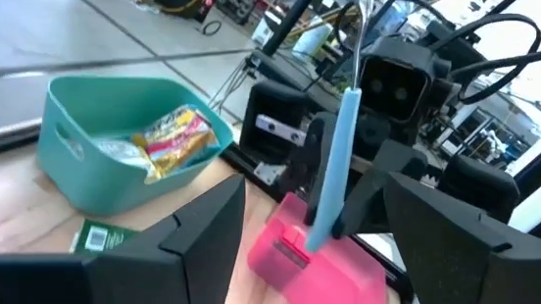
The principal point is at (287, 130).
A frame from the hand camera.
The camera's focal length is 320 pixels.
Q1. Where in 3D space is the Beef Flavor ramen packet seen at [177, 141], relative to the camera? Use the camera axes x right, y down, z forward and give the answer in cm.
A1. (-20.0, 2.0, 57.5)

